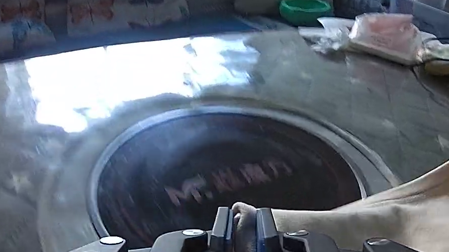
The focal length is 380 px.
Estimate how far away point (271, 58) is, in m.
0.558
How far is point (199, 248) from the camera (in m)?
0.106
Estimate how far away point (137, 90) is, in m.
0.438
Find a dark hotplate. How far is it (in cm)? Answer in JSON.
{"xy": [165, 177], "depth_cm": 31.5}
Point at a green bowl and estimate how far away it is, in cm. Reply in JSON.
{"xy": [301, 12], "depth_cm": 174.3}
